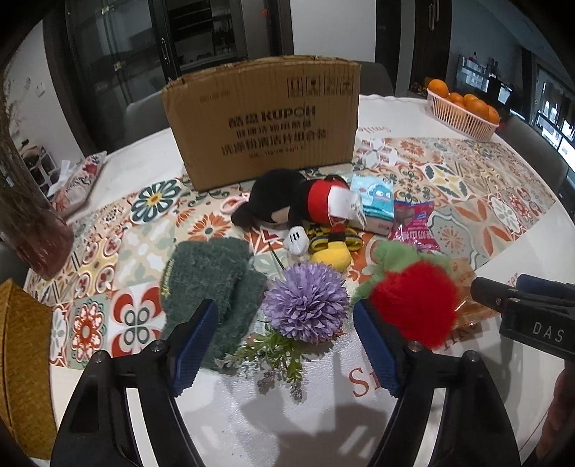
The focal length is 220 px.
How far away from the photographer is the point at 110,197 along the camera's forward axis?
0.32 meters

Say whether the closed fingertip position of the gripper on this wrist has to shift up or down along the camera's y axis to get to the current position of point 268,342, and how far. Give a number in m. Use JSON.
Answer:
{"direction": "down", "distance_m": 0.035}

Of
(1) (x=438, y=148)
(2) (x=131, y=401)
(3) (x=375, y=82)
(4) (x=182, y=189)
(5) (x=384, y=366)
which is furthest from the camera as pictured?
(3) (x=375, y=82)

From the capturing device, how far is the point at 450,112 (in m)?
0.39

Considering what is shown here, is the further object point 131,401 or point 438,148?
point 438,148

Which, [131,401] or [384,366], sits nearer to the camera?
[384,366]

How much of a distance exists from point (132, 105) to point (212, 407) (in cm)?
71.5

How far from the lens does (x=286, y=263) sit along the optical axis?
0.21 meters

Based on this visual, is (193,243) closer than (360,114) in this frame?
Yes

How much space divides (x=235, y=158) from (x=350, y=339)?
0.772 feet

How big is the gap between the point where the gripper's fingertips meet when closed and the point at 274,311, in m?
0.01

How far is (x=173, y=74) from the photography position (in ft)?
3.03

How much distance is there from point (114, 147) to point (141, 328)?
1703 mm

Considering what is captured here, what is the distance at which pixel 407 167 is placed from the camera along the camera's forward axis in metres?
0.30

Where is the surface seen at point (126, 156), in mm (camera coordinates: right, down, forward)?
(-405, -225, 425)

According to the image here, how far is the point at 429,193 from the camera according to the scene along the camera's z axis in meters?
0.26

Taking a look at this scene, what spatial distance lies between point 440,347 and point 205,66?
3.40m

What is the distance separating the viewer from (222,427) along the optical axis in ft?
0.41

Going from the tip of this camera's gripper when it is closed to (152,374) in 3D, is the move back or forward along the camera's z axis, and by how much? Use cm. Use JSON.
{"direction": "back", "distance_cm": 7.4}

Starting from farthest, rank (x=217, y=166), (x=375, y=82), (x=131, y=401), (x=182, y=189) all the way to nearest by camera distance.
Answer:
(x=375, y=82), (x=182, y=189), (x=217, y=166), (x=131, y=401)

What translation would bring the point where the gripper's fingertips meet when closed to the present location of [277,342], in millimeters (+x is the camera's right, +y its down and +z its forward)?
(-5, 36, 17)

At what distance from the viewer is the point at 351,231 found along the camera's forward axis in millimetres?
215

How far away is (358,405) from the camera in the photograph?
13.0 centimetres

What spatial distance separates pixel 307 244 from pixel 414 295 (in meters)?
0.09

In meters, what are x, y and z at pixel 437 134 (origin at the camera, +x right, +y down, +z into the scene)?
(0.364, -0.261, 0.385)

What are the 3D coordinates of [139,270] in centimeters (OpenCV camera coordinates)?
(-17.0, 3.1, 21.7)

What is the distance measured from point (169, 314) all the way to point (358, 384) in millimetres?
163
